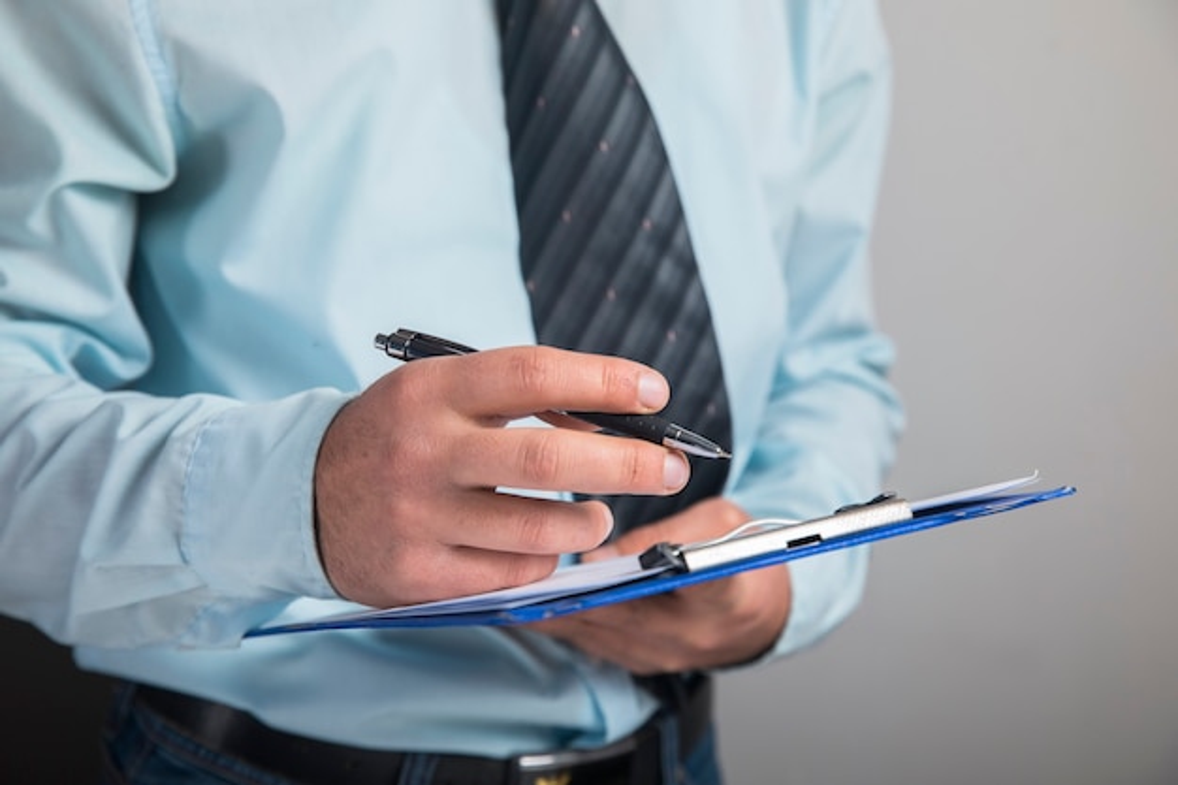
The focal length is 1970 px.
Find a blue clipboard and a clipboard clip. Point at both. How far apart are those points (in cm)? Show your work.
Blue clipboard: at (676, 576), depth ≈ 70.3 cm
Clipboard clip: at (776, 535), depth ≈ 70.9 cm
Offset in the image plane ≈ 3.9 cm
Depth offset = 70.9 − 70.3 = 0.6 cm
Distance = √(offset in the image plane² + depth offset²) = √(3.9² + 0.6²) = 3.9 cm
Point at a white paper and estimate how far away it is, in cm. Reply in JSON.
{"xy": [608, 569], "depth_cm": 78.4}
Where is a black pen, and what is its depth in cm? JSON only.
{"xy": [610, 422], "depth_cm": 74.8}
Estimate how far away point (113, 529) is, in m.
0.863
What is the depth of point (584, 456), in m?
0.718
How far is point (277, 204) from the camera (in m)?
0.965
